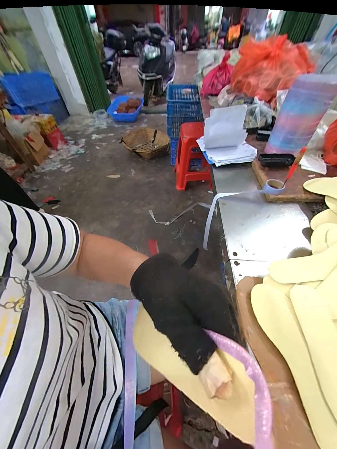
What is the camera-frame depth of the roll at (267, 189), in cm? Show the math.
Edge pixels: (202, 244), (284, 183)
Physical size parallel to the image plane ≈ 36.0 cm
Apparent size = √((284 - 202)² + (244 - 183)²) = 102 px
Focal length ≈ 160 px
Distance = focal length · physical size / apparent size = 160 · 36.0 / 102 = 56.5 cm
